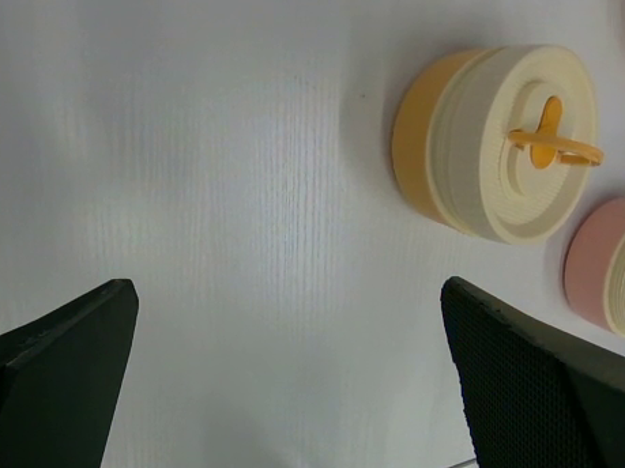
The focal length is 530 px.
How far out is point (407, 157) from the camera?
323 mm

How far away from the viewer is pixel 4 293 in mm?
253

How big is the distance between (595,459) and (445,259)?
31.7 centimetres

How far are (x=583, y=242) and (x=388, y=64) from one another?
0.775 ft

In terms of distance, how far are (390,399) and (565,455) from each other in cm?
32.5

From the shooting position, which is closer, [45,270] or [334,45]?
[45,270]

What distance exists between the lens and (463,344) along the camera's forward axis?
0.136 metres

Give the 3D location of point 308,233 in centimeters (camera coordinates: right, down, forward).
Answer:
(-0.3, -0.1, 32.8)

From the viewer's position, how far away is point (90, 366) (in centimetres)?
11.5

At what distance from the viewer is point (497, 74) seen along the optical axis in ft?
0.944

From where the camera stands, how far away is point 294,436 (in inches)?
14.33

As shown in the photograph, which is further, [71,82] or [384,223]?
[384,223]

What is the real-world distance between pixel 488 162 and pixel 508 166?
21mm

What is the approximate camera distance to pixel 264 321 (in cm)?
33.0

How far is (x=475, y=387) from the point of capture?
0.416ft

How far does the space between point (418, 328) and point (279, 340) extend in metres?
0.113

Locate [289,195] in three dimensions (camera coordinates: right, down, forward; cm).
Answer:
(-1.4, -2.3, 31.5)

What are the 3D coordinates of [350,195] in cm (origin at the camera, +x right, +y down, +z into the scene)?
(2.3, -2.4, 33.6)

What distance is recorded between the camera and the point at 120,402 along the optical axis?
297 millimetres

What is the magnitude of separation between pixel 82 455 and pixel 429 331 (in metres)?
0.321

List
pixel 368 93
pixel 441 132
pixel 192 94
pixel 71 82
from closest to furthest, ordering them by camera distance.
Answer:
pixel 71 82 < pixel 192 94 < pixel 441 132 < pixel 368 93

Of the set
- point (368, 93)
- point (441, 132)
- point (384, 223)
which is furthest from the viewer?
point (384, 223)

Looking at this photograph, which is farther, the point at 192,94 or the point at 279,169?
the point at 279,169
